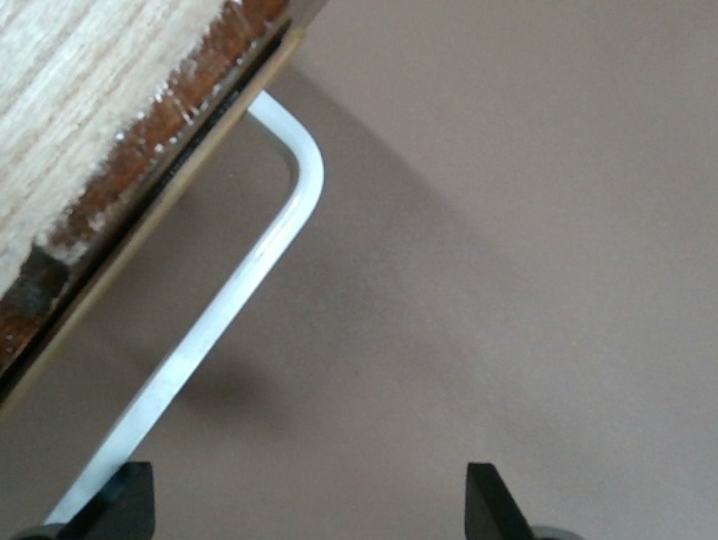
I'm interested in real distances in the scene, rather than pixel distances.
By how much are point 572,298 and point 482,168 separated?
9.7cm

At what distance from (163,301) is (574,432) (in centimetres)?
25.2

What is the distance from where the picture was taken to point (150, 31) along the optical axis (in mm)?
106

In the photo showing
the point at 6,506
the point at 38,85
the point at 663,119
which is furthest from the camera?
the point at 663,119

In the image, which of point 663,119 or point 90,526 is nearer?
point 90,526

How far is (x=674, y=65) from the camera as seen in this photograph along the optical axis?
0.35m

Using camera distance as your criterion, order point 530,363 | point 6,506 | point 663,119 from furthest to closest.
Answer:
point 663,119 > point 530,363 > point 6,506

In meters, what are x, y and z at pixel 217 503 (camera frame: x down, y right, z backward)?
(0.122, -0.074, -0.272)

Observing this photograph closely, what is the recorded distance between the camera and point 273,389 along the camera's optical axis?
0.926ft

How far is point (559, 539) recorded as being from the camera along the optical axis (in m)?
0.11

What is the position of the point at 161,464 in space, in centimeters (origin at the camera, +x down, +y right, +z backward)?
(9.9, -10.1, -26.6)

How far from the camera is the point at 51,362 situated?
0.839 ft

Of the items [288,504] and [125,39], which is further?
[288,504]

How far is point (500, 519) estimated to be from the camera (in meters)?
0.12

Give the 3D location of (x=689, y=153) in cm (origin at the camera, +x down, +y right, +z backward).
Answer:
(-7.5, 21.3, -35.4)

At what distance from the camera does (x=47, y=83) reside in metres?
0.10

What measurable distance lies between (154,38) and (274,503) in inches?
9.58

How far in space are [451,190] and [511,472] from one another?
0.17 meters

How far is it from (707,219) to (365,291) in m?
0.23

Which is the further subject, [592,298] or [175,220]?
[592,298]

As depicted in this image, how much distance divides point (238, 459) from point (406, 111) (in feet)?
0.69

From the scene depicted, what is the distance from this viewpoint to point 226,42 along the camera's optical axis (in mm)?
110

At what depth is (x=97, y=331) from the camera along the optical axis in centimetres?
26.1
